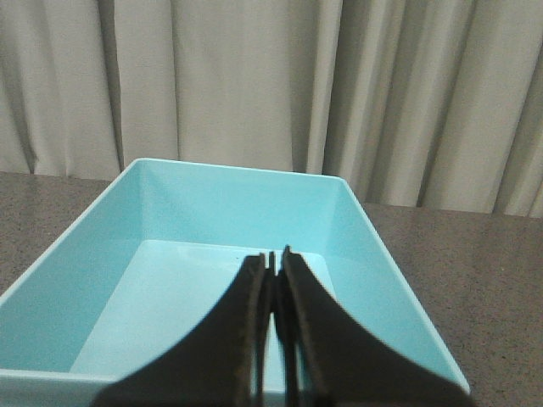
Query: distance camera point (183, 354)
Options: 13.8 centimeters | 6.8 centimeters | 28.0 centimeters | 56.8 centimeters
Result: 6.8 centimeters
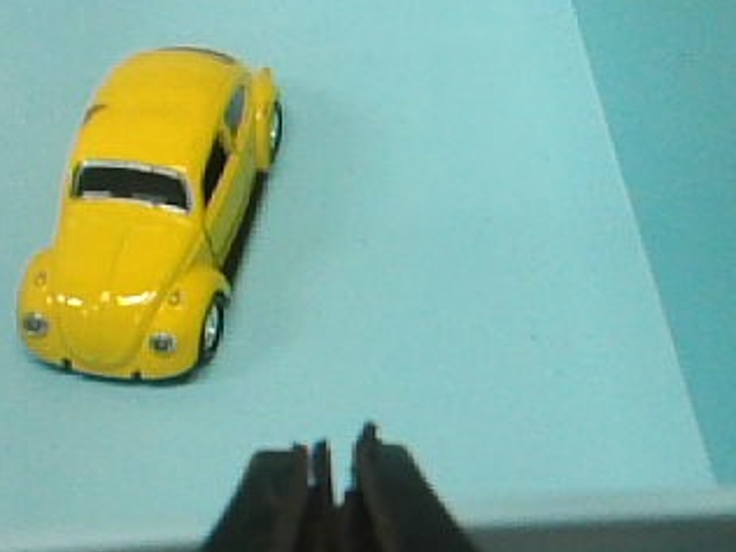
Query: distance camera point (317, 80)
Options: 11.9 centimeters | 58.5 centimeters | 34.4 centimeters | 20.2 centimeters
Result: 34.4 centimeters
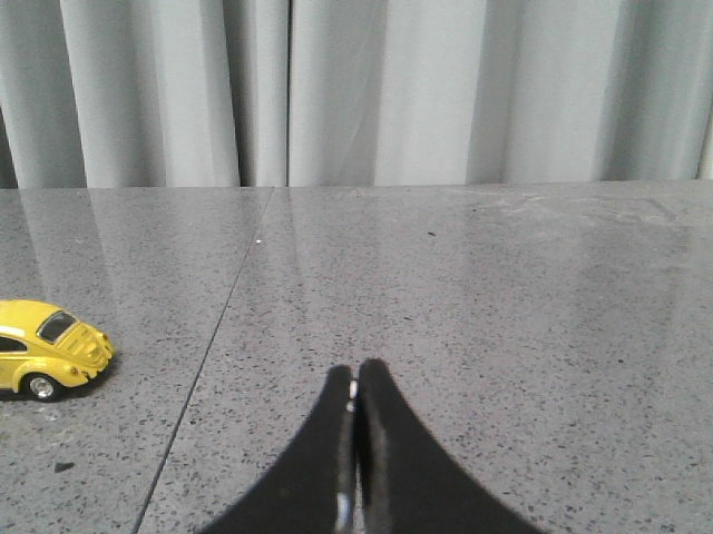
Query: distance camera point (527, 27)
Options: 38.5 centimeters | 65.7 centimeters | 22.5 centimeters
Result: 65.7 centimeters
